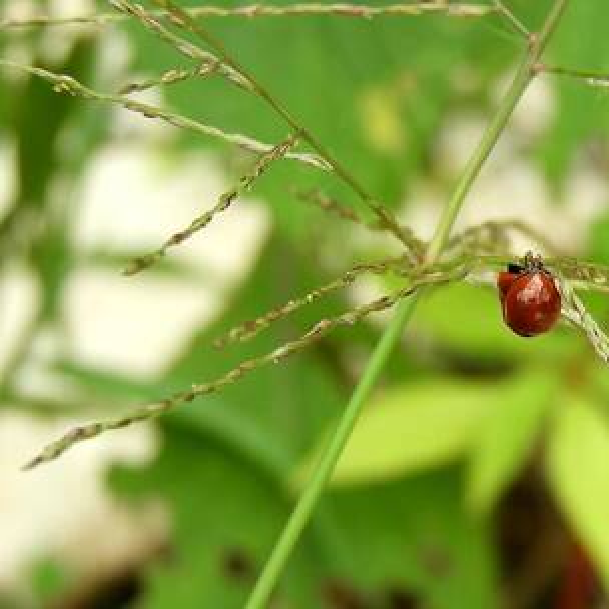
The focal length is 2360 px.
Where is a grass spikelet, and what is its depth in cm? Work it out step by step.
Location: (231, 373)
Opposite edges: (27, 465), (459, 273)
Apparent size = √((459 - 27)² + (465 - 273)²) = 473 px
Real size ≈ 3.4 cm
Depth = focal length · real size / apparent size = 2360 · 3.4 / 473 = 17.0 cm
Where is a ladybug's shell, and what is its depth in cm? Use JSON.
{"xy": [529, 301], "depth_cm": 18.5}
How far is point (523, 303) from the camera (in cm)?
18.5
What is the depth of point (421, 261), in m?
0.19
